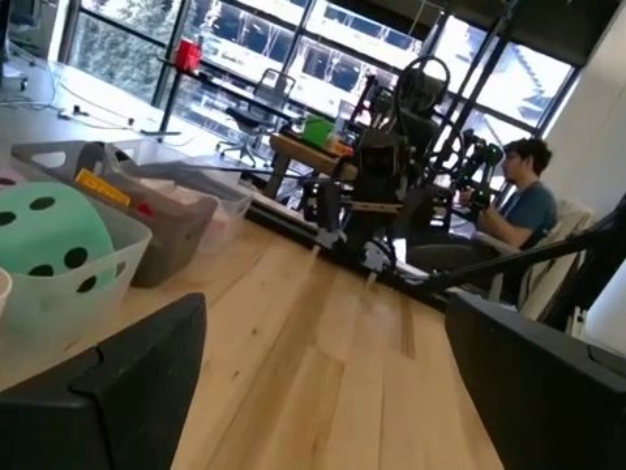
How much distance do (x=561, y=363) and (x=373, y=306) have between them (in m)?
0.567

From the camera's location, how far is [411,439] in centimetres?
38.8

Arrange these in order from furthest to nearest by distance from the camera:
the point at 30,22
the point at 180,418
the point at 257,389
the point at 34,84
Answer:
the point at 30,22 → the point at 34,84 → the point at 257,389 → the point at 180,418

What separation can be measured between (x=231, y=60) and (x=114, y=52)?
142.6cm

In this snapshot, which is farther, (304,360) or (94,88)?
(94,88)

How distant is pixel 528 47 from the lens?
4158mm

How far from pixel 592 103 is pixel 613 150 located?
45.8cm

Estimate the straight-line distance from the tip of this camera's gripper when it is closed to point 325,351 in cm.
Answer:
36.9

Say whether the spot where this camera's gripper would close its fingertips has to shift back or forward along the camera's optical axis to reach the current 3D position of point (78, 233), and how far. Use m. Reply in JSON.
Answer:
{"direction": "forward", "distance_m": 0.182}

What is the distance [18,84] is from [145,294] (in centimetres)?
456.4

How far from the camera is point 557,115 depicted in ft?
13.124

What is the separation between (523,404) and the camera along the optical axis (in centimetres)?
7.9

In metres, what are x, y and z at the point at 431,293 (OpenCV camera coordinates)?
(0.200, 0.099, 0.726)

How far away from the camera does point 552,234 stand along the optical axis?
212.8 centimetres

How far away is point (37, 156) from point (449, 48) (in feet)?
15.348

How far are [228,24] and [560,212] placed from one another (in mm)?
3841

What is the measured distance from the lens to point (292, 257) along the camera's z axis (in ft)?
2.211

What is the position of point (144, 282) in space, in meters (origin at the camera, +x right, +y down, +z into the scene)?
(-0.173, 0.049, 0.424)

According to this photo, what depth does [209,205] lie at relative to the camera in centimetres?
51.7

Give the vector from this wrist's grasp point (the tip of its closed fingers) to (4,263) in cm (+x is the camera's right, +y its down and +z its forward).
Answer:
(-19.9, -0.2, 14.4)

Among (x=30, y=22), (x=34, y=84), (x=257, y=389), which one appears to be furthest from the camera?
(x=30, y=22)

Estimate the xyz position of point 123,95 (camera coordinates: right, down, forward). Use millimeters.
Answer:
(-2225, -1626, 4845)

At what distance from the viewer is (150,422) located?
0.072 metres

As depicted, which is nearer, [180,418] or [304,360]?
[180,418]

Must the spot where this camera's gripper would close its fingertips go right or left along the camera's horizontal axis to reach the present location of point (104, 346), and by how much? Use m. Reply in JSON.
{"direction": "left", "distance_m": 0.042}

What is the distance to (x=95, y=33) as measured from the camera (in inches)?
187.70

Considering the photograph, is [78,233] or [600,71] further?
[600,71]
